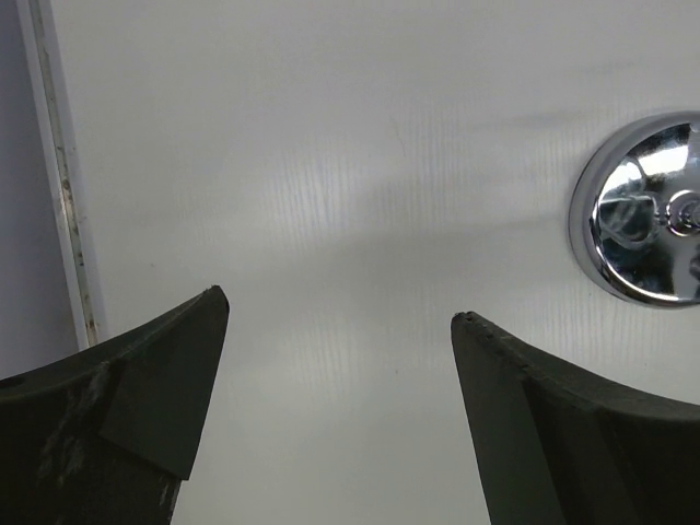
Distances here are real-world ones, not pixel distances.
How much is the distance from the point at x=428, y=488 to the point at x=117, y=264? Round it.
33 cm

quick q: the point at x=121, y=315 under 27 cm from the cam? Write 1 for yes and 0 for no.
0

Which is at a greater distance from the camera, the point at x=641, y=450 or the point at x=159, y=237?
the point at x=159, y=237

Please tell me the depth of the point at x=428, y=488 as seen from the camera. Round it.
37 cm

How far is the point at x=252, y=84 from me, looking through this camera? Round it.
33 cm

